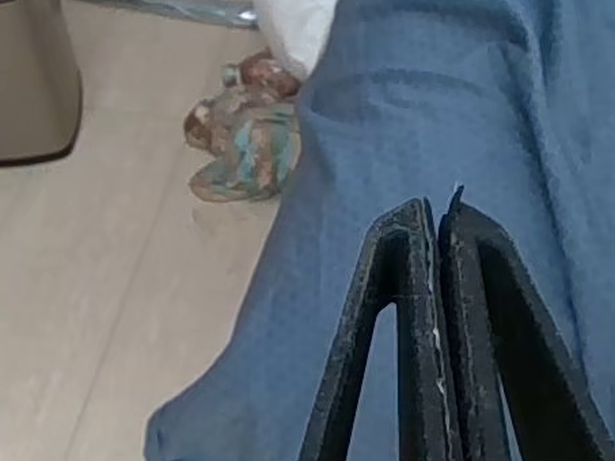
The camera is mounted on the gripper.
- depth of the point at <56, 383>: 0.997 m
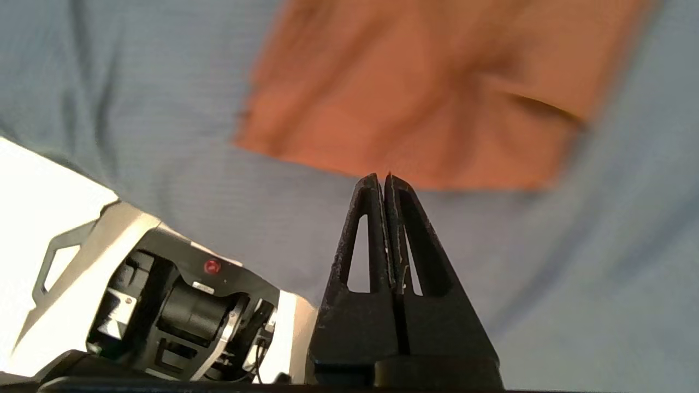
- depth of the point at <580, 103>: 0.226 m
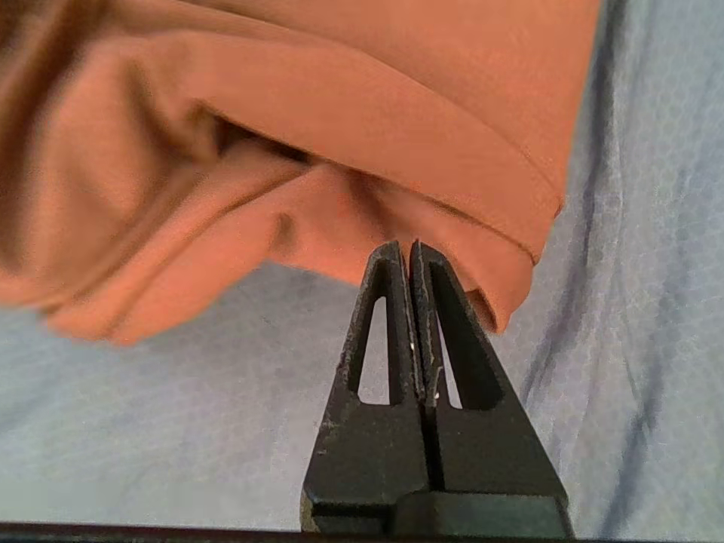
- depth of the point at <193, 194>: 0.187 m
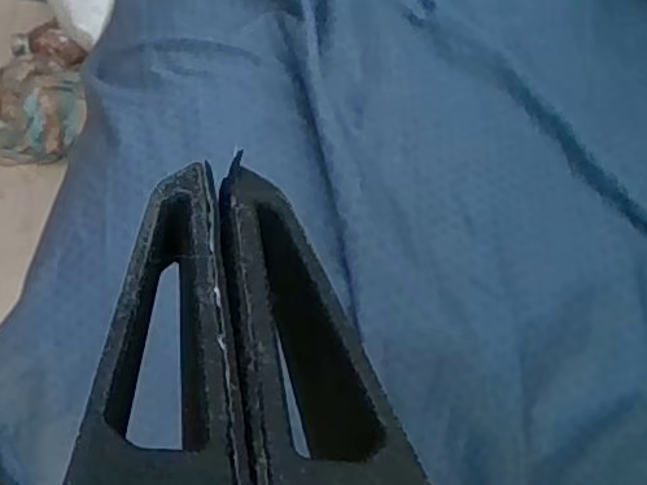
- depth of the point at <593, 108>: 0.494 m
